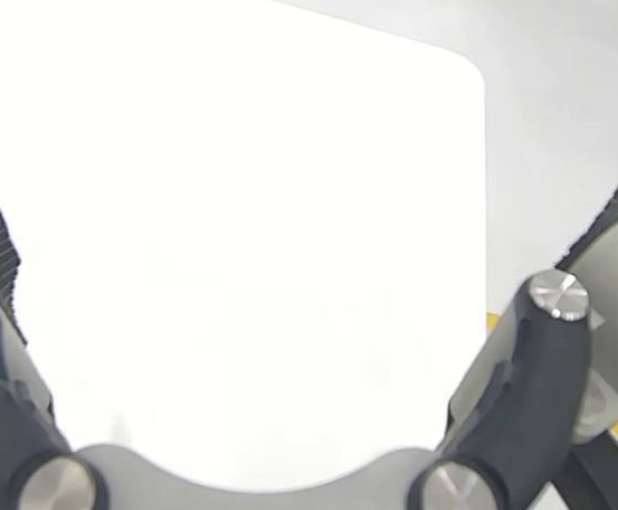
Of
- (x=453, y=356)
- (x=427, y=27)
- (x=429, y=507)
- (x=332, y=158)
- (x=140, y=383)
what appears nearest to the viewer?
(x=429, y=507)

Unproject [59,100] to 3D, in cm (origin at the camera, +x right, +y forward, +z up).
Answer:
(-18.2, 35.8, 10.5)

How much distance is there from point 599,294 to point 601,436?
0.083 ft

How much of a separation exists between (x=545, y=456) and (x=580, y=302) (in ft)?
0.070

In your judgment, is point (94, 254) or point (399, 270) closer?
point (94, 254)

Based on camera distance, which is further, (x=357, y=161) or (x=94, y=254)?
(x=357, y=161)

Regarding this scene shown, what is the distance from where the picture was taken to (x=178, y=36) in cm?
40.2

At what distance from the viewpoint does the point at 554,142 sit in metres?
1.320

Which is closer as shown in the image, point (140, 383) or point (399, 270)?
point (140, 383)

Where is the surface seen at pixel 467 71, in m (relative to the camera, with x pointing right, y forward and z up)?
(0.134, 0.455, 0.155)

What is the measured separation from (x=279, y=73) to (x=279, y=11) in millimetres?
71

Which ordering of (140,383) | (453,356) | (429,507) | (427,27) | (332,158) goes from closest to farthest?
(429,507) → (140,383) → (453,356) → (332,158) → (427,27)

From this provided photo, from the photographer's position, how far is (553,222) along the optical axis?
121.6cm

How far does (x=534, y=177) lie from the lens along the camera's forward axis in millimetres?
1261

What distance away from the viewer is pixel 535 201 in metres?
1.229

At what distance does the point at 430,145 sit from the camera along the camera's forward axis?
41.2 centimetres

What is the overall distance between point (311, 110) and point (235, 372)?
0.197 m

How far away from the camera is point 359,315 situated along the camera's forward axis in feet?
1.132

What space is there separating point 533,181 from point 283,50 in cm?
98.9

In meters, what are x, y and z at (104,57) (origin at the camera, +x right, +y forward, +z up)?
(-0.160, 0.379, 0.145)

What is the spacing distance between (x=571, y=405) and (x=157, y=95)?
363 mm

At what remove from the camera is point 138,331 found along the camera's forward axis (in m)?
0.313

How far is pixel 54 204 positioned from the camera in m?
0.329
